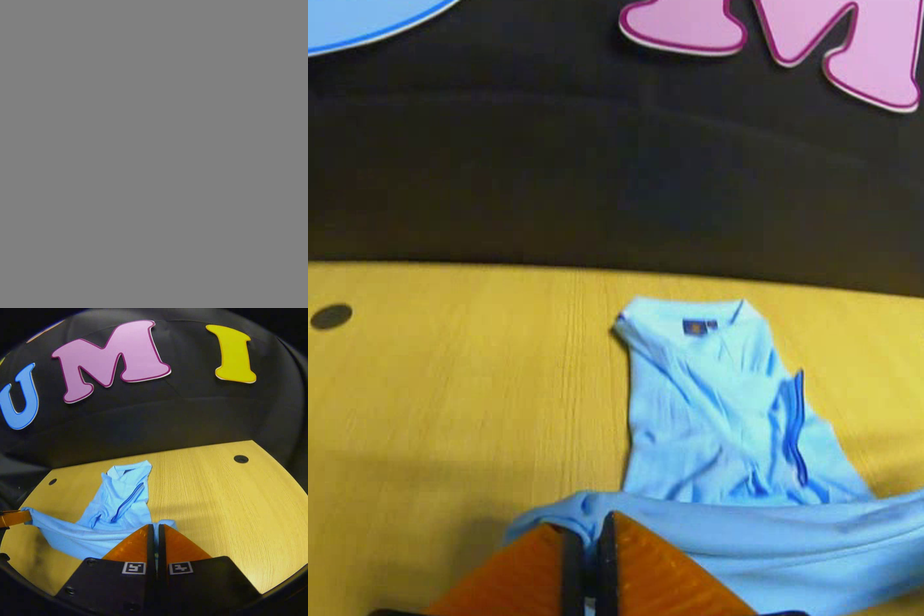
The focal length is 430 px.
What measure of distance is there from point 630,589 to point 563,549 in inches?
1.18

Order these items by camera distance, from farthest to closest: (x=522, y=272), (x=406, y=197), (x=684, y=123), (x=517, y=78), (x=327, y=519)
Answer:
(x=522, y=272) > (x=406, y=197) > (x=684, y=123) > (x=517, y=78) > (x=327, y=519)

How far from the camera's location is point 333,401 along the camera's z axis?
0.307m

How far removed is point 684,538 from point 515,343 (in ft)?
0.979

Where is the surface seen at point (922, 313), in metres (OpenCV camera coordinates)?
(0.523, 0.001, 0.576)

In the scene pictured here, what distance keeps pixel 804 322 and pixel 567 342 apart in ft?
1.013

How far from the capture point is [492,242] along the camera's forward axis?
496mm

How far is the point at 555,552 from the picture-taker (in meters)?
0.104

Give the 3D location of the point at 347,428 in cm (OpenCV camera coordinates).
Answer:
(-22.5, 11.2, 28.5)

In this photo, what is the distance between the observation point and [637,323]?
17.05 inches

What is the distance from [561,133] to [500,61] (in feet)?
0.338

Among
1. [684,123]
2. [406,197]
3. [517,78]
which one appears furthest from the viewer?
[406,197]

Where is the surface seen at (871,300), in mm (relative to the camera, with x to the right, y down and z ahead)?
(411, -19, 585)

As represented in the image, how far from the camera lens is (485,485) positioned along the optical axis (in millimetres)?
265

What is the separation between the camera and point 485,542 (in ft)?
0.738

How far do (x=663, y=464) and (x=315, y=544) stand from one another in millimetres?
267

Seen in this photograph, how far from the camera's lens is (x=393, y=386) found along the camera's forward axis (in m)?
0.337

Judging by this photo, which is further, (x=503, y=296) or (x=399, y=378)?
(x=503, y=296)

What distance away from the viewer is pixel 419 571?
0.194 m

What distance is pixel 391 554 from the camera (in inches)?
7.90

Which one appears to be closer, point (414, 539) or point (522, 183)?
point (414, 539)

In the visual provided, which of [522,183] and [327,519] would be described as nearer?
[327,519]

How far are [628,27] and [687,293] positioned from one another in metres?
0.366
